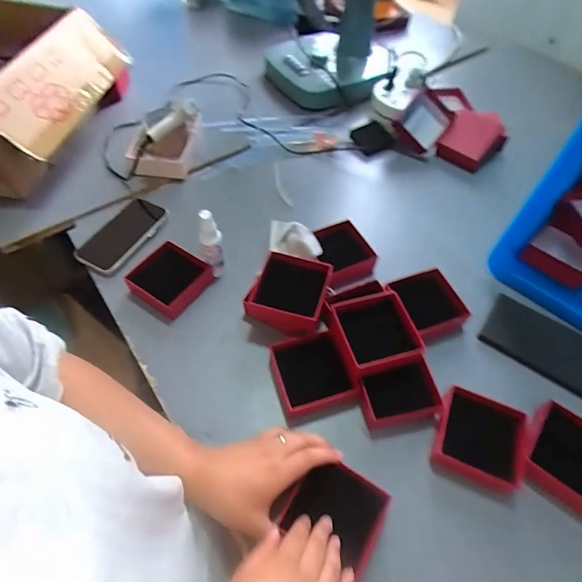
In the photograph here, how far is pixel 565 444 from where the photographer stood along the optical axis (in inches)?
19.02

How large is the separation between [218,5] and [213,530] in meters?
1.255

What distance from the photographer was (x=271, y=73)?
866 mm

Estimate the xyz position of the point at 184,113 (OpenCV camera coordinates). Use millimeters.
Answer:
(-187, -311, 686)

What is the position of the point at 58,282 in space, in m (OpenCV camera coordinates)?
(-0.531, -0.019, 0.894)

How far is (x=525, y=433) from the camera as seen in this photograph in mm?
440

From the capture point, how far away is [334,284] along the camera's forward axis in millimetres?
579

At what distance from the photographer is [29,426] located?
9.56 inches

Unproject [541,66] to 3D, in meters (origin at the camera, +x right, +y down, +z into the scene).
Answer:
(0.643, -0.576, 1.003)

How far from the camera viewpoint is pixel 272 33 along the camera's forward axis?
1035 mm

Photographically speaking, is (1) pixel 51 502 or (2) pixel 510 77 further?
(2) pixel 510 77

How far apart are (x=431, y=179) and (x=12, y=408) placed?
0.764 metres

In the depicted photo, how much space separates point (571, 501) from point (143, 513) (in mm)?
433

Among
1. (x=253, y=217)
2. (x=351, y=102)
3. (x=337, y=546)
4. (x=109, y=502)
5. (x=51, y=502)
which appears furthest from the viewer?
(x=351, y=102)

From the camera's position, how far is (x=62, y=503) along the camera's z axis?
231 millimetres

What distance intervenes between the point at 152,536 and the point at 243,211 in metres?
0.527

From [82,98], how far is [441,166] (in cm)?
67.0

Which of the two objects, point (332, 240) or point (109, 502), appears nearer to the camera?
point (109, 502)

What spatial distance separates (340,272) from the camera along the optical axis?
570 mm

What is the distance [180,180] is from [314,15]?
644 mm

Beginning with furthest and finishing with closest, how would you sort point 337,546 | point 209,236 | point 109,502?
point 209,236, point 337,546, point 109,502

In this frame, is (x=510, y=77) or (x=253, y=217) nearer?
(x=253, y=217)

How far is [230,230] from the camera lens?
0.691m
